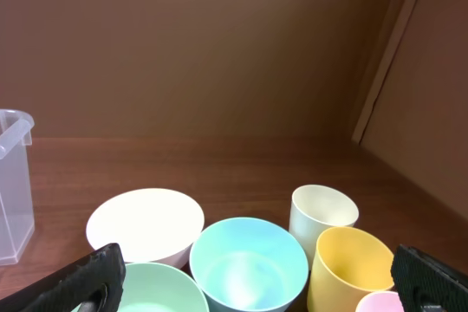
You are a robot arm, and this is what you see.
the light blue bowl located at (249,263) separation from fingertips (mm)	256
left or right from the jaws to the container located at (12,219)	left
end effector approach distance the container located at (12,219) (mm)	150
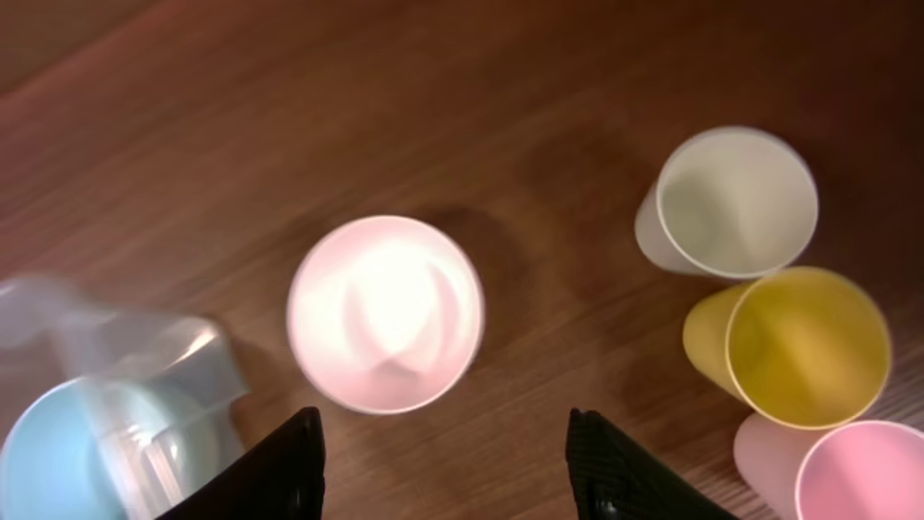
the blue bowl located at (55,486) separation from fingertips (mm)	339
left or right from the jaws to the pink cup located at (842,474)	right
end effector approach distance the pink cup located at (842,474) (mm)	134
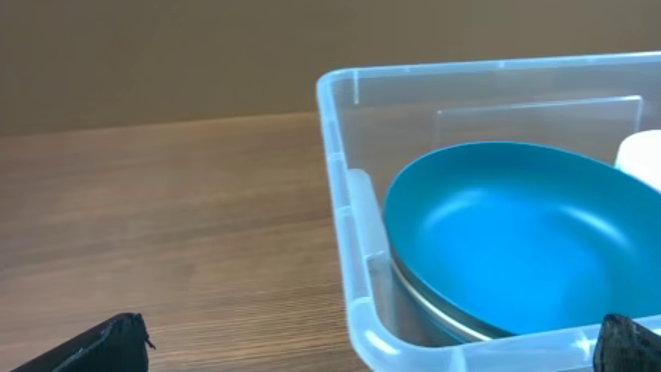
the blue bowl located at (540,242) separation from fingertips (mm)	288
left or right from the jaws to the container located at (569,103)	right
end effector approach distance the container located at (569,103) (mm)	320
